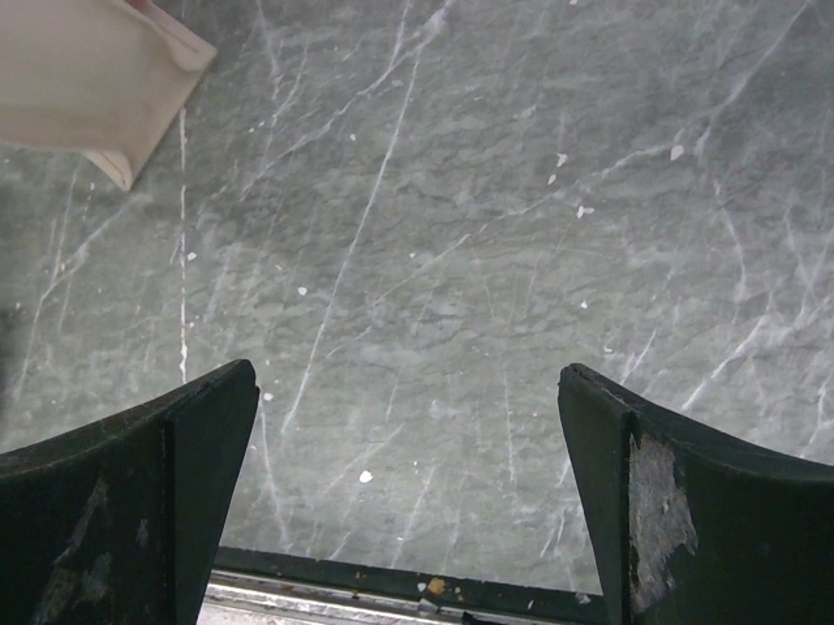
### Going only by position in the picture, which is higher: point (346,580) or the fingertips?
In the picture, the fingertips appear higher than point (346,580).

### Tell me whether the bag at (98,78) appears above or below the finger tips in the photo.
The bag at (98,78) appears above the finger tips in the photo.

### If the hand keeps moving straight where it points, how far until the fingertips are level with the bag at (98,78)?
In the pointing direction, the distance still to close between the jaws and the bag at (98,78) is 0.322m.

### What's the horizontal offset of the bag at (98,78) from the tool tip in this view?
Seen from the wrist camera, the bag at (98,78) is offset from the fingertips by 0.264m to the left.

